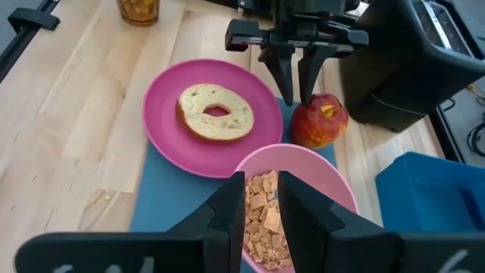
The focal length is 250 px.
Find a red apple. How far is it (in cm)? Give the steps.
Position in the image: (319, 120)
Edge pixels: (292, 140), (341, 104)
Apparent size = sqrt((341 - 292)^2 + (140 - 104)^2) = 61 px
Real size: about 8.2 cm
Distance from the camera = focal length * real size / apparent size = 250 * 8.2 / 61 = 33.6 cm
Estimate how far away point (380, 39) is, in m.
0.413
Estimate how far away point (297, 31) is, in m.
0.294
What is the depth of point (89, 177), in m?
0.287
